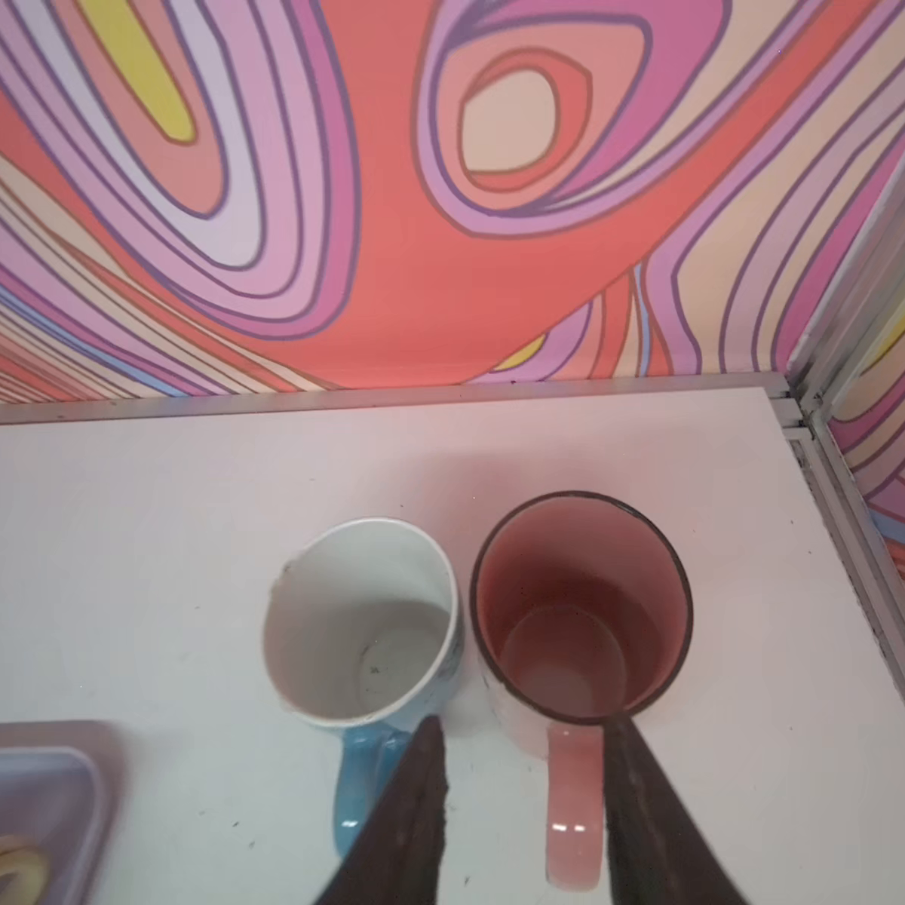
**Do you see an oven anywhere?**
nope

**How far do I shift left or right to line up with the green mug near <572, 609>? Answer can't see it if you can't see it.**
can't see it

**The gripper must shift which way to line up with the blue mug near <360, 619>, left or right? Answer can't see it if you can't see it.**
left

